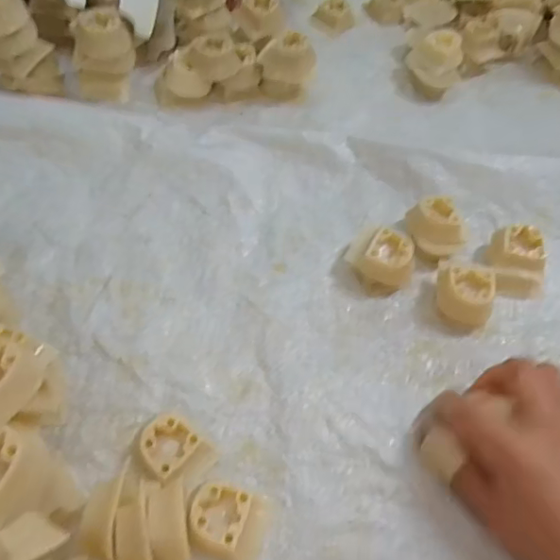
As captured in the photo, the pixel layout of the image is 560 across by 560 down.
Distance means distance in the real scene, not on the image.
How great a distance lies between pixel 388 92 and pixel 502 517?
1.292ft

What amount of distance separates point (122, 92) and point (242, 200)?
17.3 centimetres

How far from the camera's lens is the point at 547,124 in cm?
52.5

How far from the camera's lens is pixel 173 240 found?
0.406 meters

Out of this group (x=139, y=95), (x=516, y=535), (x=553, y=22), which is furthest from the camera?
(x=553, y=22)

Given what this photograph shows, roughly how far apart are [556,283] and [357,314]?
0.160m

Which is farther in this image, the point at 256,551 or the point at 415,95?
the point at 415,95

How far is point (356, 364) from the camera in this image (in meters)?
0.361

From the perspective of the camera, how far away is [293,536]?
299 mm

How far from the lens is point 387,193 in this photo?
17.50 inches

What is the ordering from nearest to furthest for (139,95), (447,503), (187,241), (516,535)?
(516,535) → (447,503) → (187,241) → (139,95)

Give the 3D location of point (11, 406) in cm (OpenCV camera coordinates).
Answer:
(-12.3, 5.8, 24.9)

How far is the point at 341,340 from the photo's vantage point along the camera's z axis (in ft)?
1.214

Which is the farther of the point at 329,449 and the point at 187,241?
the point at 187,241

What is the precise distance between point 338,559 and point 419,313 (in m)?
0.171

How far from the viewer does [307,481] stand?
0.314m

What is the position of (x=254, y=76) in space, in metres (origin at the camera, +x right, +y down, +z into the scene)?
(-0.024, -0.189, 0.494)

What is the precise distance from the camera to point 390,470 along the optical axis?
324 mm

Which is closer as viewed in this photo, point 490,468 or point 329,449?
point 490,468

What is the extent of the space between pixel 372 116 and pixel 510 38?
0.624 feet

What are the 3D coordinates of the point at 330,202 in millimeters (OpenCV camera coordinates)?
(41, -63, 439)

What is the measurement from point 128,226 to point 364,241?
177mm

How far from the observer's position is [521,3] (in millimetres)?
573
